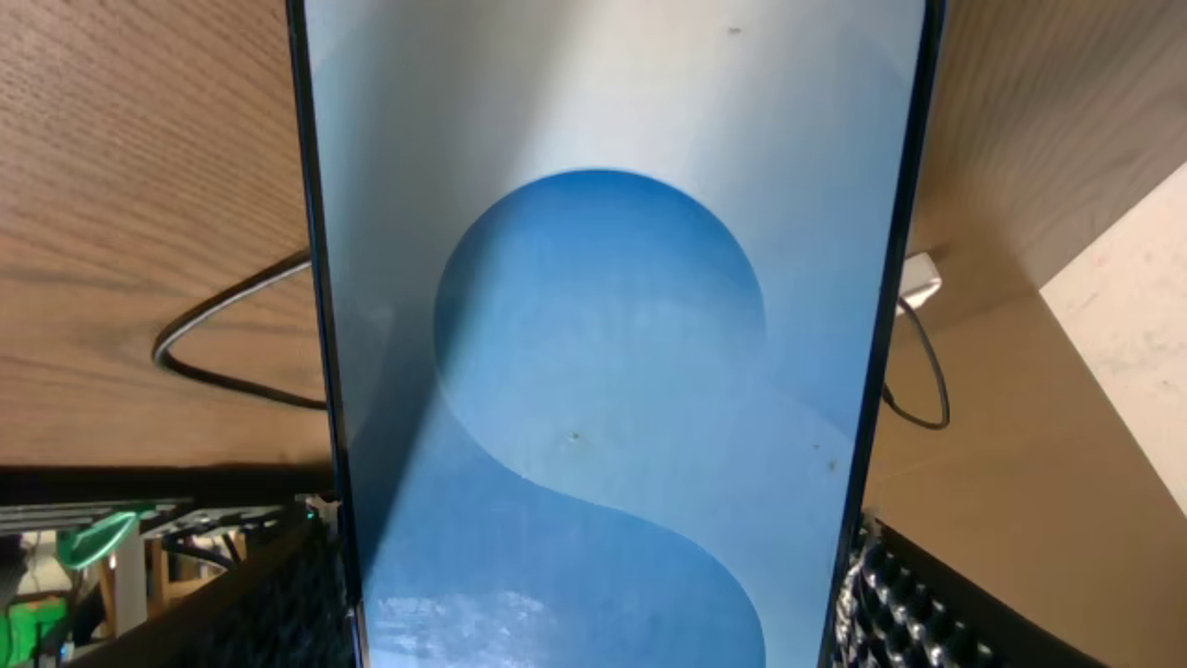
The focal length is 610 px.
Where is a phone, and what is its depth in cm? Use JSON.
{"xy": [612, 173], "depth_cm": 7.1}
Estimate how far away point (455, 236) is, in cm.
7.3
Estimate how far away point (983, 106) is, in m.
0.282
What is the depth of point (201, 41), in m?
0.138
